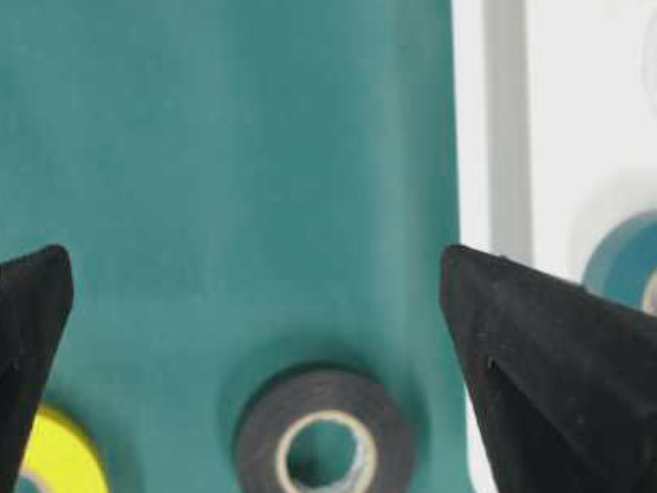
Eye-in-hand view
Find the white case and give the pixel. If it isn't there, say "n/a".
(491, 82)
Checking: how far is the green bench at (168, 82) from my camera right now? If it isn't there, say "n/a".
Somewhere near 382 millimetres.
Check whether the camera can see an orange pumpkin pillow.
No
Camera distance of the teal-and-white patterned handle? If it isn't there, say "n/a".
n/a
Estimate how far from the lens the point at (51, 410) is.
I'd say 375 millimetres.
